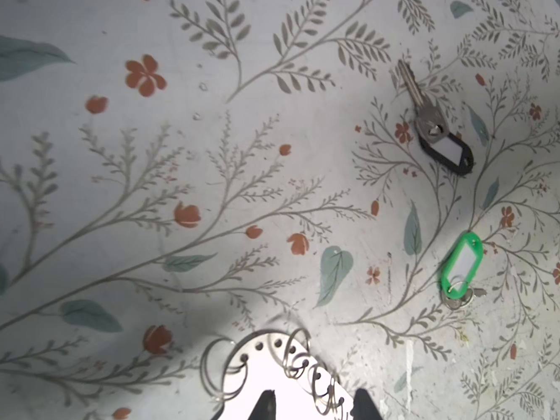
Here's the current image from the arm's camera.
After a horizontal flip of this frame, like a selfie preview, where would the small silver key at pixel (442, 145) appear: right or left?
Left
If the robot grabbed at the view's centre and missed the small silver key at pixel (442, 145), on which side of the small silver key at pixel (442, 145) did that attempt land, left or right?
Left
